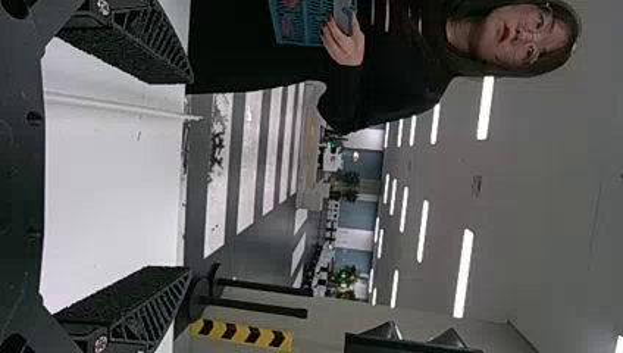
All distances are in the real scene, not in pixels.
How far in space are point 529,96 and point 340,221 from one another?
13013 millimetres

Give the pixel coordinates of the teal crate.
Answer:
(301, 22)

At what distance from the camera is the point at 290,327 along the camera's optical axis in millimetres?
2634

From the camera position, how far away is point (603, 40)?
216.5 centimetres

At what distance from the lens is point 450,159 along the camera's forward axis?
16.964 ft

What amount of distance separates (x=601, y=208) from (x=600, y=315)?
2.172 ft

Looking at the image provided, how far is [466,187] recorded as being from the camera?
436.1cm

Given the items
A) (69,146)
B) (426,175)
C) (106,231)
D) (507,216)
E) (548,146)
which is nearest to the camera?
(69,146)

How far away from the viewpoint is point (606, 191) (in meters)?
1.989

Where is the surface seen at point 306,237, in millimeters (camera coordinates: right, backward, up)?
(-153, -9253, -1813)

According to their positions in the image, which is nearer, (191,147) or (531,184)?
(191,147)

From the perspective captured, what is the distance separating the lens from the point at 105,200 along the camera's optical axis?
19.13 inches

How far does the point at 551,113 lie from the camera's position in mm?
2625

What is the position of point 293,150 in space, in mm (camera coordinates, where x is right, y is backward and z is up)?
(-340, -5879, 446)

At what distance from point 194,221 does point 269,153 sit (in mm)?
2008

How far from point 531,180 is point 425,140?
4.407 meters

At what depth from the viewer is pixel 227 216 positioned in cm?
301.1

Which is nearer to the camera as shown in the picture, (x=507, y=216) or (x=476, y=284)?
(x=507, y=216)
